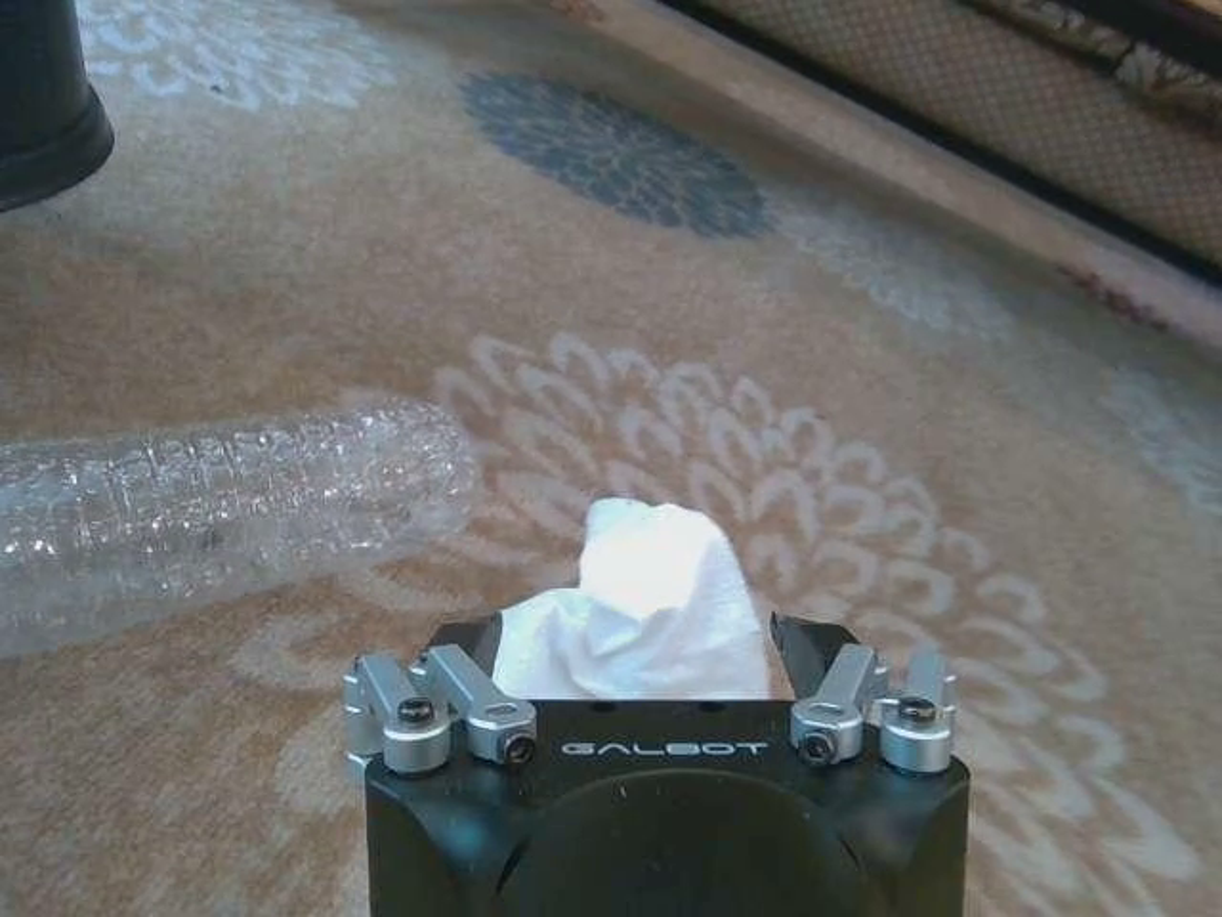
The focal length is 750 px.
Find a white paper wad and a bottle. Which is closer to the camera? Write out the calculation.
White paper wad: pixel (640, 616), depth ≈ 26.7 cm
Bottle: pixel (212, 505), depth ≈ 24.0 cm
Compare the depths: 24.0 < 26.7
Answer: bottle
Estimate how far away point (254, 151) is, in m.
0.528
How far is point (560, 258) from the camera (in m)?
0.578
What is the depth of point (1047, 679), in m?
0.415
